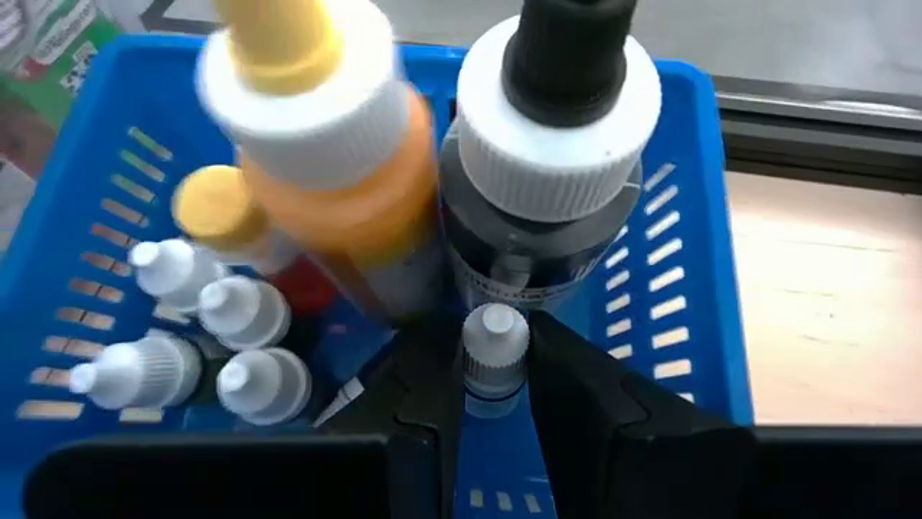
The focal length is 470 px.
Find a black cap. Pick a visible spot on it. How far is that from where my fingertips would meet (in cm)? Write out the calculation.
Where the fingertips would meet: at (504, 339), depth ≈ 10.9 cm
Black cap: at (565, 67), depth ≈ 5.6 cm
Forward = object depth − fingertip depth = 5.6 − 10.9 = -5.3 cm
Right of the fingertips ≈ 0.2 cm
Down from the fingertips ≈ -4.2 cm
Straight-line distance = √(forward² + right² + down²) = √((-5.3)² + 0.2² + (-4.2)²) = 6.8 cm
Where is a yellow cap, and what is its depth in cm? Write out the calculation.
Location: (285, 41)
Edge pixels: (232, 47), (340, 47)
Span in the image = 340 − 232 = 108 px
True span ≈ 1.4 cm
Depth = focal length × true span ÷ span in the image = 470 × 1.4 ÷ 108 = 6.1 cm
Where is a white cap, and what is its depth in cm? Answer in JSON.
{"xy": [549, 172], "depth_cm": 6.3}
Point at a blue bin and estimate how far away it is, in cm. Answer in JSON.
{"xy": [654, 307], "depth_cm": 12.2}
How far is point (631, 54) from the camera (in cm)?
6.6
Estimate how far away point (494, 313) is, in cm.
9.3
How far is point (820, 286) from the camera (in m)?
0.165
